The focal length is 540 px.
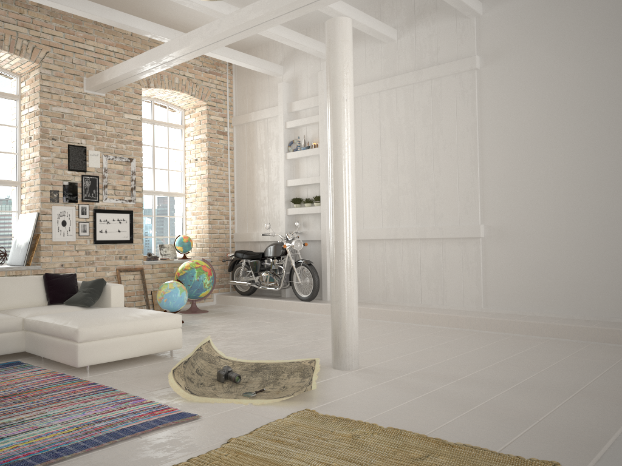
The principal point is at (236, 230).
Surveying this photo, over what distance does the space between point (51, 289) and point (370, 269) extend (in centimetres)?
468

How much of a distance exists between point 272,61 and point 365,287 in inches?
173

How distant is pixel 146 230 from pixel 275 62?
12.5 ft

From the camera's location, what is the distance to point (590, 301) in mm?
6274

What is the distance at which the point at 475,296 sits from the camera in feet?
23.6

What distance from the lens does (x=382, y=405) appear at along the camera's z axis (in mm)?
3691

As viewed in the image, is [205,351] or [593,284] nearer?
[205,351]

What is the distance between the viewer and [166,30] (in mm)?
7805

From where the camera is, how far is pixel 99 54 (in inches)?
333

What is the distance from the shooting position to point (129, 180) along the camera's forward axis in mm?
8779

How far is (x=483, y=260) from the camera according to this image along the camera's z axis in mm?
7135

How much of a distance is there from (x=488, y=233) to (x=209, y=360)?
435 cm

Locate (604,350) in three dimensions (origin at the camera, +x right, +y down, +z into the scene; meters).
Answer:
(3.66, 1.20, 5.39)

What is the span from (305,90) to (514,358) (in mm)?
5702

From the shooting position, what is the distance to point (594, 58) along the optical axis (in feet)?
20.6

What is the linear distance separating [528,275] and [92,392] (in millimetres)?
5465

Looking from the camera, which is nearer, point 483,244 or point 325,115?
point 483,244

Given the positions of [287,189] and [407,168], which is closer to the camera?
[407,168]

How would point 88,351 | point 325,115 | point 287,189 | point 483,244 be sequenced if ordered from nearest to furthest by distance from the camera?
point 88,351 → point 483,244 → point 325,115 → point 287,189

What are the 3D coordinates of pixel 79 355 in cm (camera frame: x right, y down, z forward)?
(-134, 107, 462)

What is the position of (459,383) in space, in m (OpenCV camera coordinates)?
(1.73, 1.19, 4.21)

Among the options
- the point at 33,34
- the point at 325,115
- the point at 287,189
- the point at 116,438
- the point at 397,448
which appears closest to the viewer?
the point at 397,448

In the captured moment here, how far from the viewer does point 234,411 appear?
11.8ft
